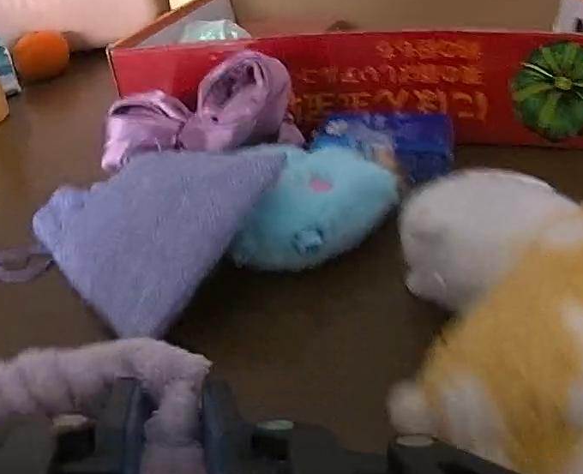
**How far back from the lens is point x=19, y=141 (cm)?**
48.8 cm

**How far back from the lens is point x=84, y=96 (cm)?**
56.9 cm

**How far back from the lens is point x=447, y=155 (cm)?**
31.4 cm

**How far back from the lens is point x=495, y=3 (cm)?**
51.9 cm

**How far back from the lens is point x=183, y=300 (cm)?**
24.0 cm

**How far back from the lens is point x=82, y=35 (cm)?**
69.3 cm

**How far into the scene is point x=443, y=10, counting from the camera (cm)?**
53.6 cm

